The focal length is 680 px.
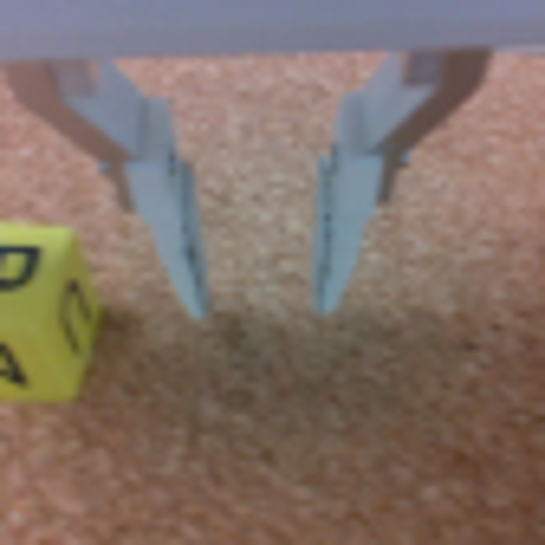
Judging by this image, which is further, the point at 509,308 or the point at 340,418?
the point at 509,308

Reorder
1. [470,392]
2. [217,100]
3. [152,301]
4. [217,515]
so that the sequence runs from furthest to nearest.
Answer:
[217,100], [152,301], [470,392], [217,515]

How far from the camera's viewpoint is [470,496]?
0.17 meters

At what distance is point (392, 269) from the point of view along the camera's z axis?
22.1cm

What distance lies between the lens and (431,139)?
264 mm

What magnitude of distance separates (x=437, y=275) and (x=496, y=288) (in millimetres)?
18

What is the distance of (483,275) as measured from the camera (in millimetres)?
219

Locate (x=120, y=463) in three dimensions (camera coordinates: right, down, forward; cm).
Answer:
(-4.1, 4.9, 17.8)

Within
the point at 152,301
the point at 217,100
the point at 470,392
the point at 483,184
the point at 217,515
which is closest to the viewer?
the point at 217,515

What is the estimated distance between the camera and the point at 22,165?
10.04 inches

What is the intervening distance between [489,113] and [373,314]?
11.5 centimetres

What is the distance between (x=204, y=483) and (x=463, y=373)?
0.258ft

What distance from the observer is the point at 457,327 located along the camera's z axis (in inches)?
8.08

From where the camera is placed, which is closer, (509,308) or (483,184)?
(509,308)

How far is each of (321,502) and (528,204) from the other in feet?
0.43

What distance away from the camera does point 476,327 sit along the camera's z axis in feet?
0.67

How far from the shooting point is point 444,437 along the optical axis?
0.18 meters

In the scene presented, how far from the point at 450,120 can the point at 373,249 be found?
7.9 centimetres

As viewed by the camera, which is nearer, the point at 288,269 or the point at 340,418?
the point at 340,418

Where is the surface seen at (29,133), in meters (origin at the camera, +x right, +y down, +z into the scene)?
(-0.097, -0.055, 0.267)

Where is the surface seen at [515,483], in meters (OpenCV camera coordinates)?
(0.060, 0.053, 0.173)

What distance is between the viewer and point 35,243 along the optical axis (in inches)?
7.08

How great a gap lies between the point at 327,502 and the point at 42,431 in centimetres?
7.8
